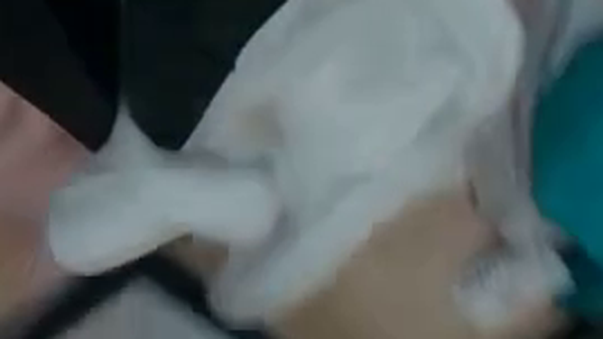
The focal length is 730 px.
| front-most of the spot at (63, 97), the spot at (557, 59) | spot at (63, 97) |
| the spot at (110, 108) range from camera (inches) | 3.5 |
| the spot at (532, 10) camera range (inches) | 11.6 |
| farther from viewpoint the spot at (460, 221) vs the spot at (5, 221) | spot at (460, 221) |
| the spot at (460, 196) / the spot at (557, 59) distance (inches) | 3.1 |
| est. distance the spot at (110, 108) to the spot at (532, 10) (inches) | 9.4 |
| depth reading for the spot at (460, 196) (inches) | 14.0 |
